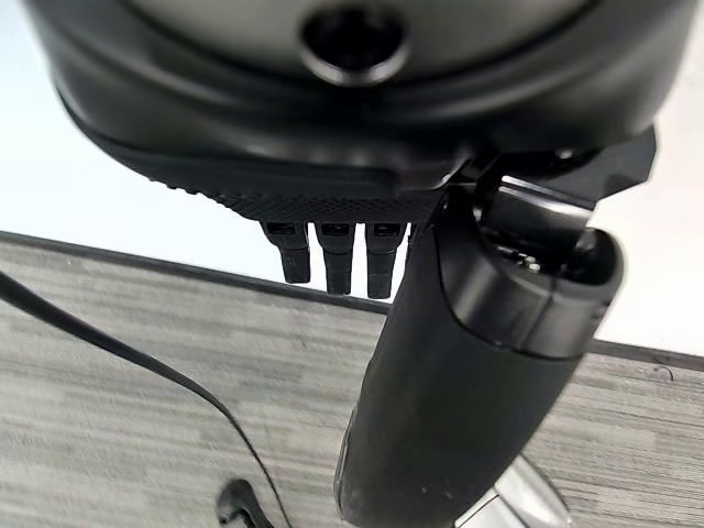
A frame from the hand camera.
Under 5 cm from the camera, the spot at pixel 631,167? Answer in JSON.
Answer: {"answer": false}
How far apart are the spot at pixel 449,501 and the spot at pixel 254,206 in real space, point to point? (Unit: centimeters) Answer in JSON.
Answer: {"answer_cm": 8.9}
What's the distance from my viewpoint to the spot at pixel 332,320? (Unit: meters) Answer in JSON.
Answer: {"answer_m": 0.626}
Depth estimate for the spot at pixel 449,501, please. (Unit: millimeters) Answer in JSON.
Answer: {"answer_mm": 85}
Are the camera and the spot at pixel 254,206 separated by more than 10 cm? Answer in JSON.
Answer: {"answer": false}
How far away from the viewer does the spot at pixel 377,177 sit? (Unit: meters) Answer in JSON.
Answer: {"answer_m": 0.060}
